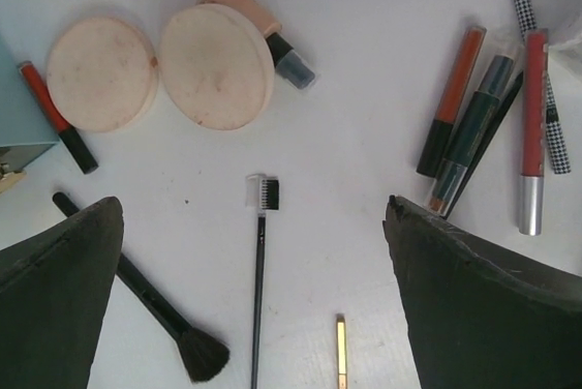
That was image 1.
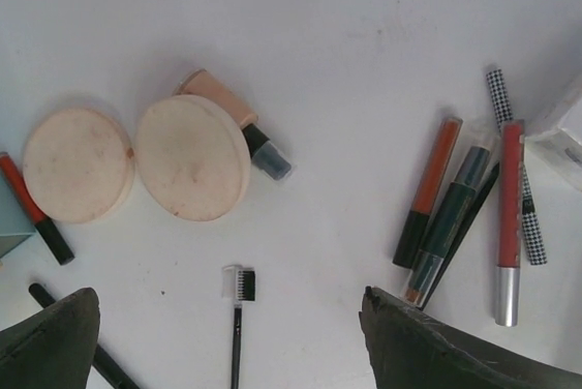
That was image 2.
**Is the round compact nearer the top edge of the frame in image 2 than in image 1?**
No

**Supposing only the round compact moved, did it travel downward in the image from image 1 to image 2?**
Yes

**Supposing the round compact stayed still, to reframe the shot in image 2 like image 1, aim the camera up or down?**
Down

